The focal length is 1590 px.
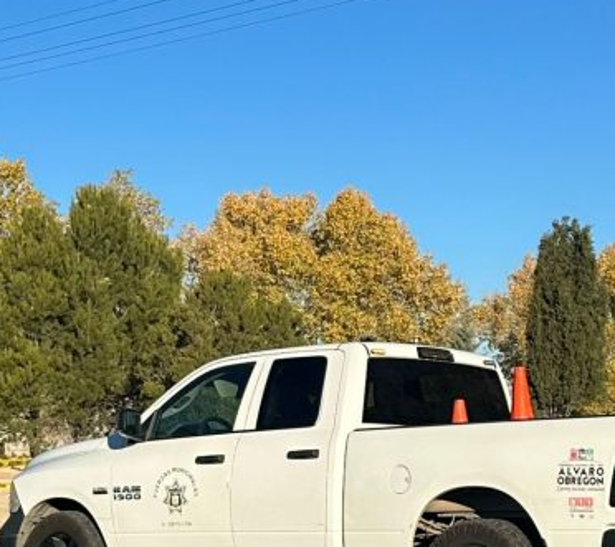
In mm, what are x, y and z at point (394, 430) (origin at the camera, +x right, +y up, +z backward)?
(563, -1025, -10514)

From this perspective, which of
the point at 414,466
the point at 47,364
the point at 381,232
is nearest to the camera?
the point at 414,466

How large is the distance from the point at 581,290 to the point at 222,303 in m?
15.1

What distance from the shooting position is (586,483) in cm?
956

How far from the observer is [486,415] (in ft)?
39.2

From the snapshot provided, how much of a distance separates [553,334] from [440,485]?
158 feet

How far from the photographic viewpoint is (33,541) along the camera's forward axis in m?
12.3

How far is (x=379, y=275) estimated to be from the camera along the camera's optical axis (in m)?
75.2

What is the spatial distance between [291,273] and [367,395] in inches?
2538

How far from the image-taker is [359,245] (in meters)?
76.5

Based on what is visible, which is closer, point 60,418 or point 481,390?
point 481,390

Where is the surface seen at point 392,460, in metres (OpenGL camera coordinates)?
(0.55, -1.21, -10.44)

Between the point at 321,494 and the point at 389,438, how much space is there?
2.10 ft

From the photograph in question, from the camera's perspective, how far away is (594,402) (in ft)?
192

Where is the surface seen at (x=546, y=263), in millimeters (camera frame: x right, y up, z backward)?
(8631, 377, -58469)

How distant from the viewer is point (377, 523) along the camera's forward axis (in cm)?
1049

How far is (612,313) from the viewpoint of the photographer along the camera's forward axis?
81.4 m

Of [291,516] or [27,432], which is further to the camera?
[27,432]

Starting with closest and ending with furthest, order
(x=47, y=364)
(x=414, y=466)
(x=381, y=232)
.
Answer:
(x=414, y=466) < (x=47, y=364) < (x=381, y=232)

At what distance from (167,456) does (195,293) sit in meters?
38.3

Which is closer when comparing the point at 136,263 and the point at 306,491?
the point at 306,491

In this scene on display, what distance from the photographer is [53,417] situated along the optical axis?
46108 millimetres

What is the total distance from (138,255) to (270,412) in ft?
125
